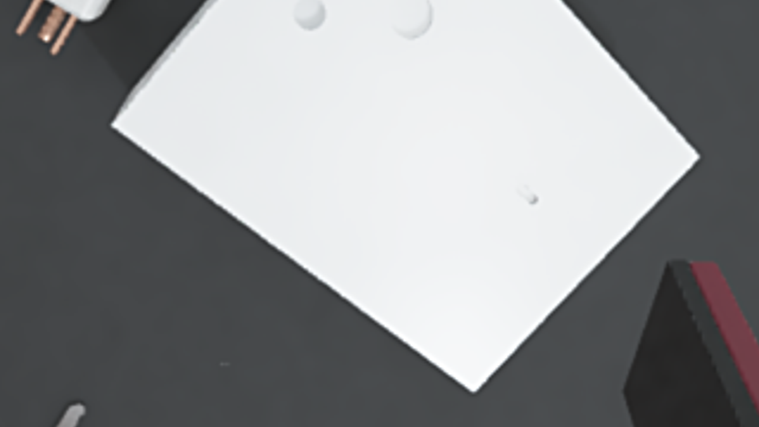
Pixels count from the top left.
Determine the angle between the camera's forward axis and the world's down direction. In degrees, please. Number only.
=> 23
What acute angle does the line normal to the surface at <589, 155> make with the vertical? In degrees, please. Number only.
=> 0
